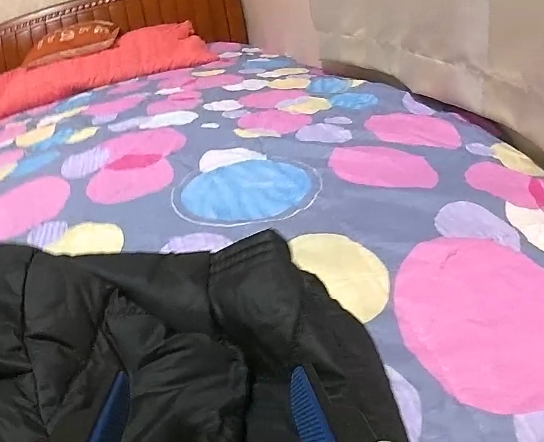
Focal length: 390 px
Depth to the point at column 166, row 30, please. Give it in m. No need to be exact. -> 1.40 m
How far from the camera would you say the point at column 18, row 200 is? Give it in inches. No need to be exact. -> 18 in
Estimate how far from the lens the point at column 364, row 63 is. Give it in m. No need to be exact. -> 0.81 m
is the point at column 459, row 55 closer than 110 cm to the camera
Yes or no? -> yes
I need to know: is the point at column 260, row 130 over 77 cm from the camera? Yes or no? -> no
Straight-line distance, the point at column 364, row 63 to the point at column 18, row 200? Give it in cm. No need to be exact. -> 73 cm
